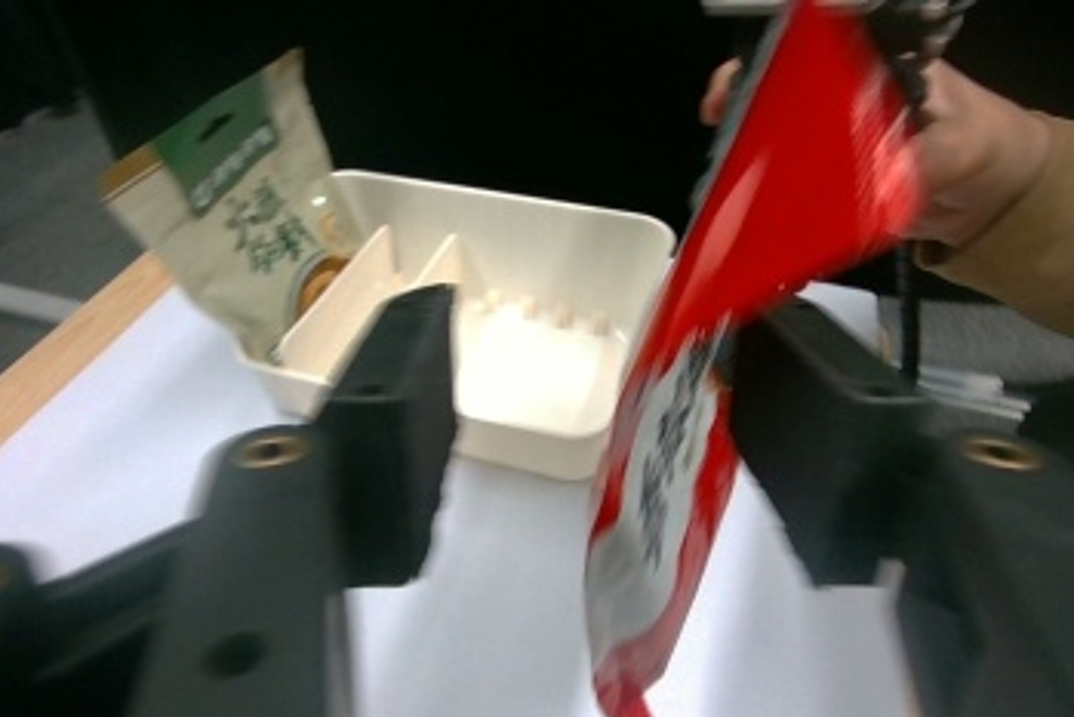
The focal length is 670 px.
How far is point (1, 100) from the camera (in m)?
2.023
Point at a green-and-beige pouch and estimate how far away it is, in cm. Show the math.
Pixel: (229, 216)
Endpoints: (192, 111), (315, 295)
Size in the image = √((315 - 192)² + (295 - 111)²) = 221 px
Real size ≈ 12.0 cm
Depth = focal length · real size / size in the image = 670 · 12.0 / 221 = 36.4 cm
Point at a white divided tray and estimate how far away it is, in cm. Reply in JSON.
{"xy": [546, 244], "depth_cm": 42.2}
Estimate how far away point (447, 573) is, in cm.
33.5
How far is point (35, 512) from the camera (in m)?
0.362
